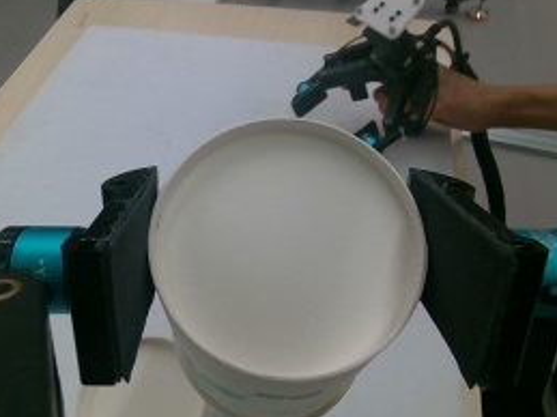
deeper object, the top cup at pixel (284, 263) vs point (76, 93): point (76, 93)
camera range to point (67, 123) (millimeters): 536
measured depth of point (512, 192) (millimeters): 1391
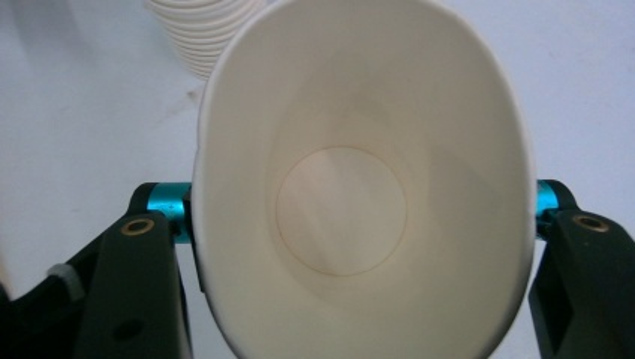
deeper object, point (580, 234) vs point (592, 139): point (592, 139)
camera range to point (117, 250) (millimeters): 60
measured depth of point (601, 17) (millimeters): 255
